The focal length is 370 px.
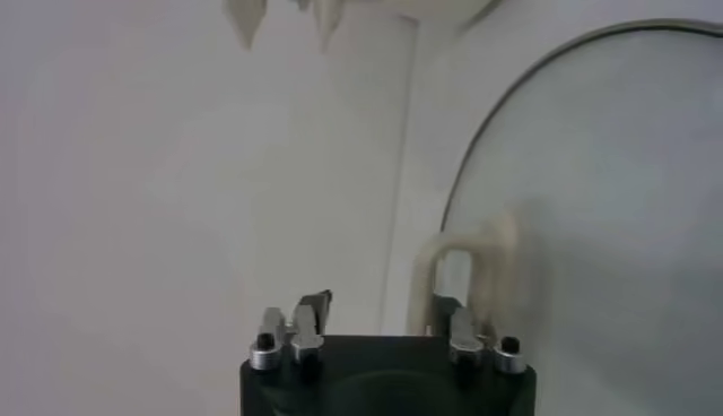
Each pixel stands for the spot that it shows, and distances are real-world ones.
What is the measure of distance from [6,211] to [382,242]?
48.8cm

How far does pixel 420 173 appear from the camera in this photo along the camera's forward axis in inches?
17.24

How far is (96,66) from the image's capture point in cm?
46.3

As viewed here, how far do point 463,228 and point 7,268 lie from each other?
571 millimetres

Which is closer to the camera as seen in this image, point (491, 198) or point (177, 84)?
point (491, 198)

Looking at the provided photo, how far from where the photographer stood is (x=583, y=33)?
7.58 inches

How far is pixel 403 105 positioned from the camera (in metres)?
0.516

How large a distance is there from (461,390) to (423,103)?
0.375 metres

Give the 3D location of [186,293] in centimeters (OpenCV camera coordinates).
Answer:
(-24.3, 11.5, 51.1)

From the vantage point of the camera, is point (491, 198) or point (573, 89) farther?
point (491, 198)

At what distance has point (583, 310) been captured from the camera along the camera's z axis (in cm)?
18.2

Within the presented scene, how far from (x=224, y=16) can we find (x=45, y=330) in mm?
478

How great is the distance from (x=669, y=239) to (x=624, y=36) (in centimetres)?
9.4

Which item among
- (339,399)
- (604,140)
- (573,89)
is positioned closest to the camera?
(339,399)

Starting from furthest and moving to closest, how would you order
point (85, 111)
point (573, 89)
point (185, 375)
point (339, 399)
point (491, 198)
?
point (185, 375), point (85, 111), point (491, 198), point (573, 89), point (339, 399)

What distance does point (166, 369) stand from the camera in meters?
0.519

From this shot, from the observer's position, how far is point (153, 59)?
1.545ft

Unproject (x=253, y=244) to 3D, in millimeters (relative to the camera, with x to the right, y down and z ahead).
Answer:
(-152, 48, 515)

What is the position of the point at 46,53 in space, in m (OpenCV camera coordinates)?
(-0.390, -0.192, 0.454)

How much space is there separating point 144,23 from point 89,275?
33.5 cm

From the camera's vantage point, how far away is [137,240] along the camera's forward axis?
0.493 m

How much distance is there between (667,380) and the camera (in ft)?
0.461

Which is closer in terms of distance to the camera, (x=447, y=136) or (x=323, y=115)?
(x=447, y=136)
